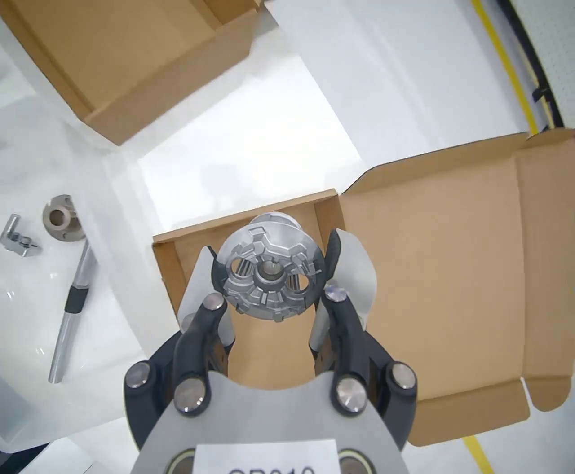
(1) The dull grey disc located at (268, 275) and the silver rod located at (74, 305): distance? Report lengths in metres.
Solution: 0.282 m
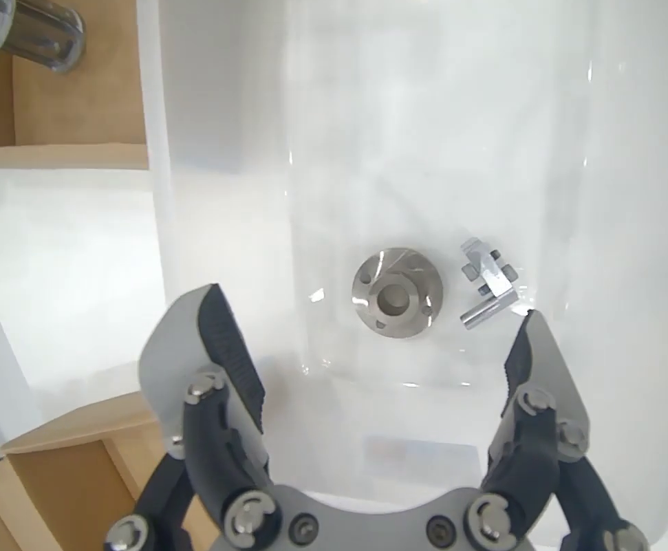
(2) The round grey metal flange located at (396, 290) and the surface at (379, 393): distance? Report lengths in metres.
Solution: 0.078 m
